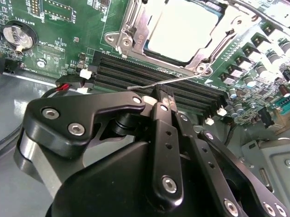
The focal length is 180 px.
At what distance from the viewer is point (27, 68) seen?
0.553ft

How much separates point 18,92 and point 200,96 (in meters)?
0.174

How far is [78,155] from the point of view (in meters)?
0.072

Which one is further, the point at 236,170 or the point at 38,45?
the point at 38,45

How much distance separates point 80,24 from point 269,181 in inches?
8.98

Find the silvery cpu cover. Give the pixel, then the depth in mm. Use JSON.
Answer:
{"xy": [130, 28], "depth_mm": 133}

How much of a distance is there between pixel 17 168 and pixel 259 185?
151 mm

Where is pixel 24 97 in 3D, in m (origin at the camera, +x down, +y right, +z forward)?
(-0.010, -0.107, 0.160)

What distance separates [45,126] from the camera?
0.067 m

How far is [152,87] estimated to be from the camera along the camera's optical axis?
0.184m

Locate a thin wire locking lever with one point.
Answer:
[182,79]

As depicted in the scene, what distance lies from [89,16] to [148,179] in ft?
0.397

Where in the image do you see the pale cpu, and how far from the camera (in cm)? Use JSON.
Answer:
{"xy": [182, 25], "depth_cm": 12.9}

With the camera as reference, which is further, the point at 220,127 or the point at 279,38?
the point at 220,127

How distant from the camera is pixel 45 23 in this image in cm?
13.5

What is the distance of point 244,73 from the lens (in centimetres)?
17.4

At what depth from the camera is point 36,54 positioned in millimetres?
157

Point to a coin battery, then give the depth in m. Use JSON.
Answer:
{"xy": [19, 36], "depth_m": 0.137}

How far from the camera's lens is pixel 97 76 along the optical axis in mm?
168

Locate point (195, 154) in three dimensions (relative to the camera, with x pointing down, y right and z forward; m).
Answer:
(0.022, 0.025, 0.089)

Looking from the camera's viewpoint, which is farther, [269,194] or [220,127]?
[220,127]
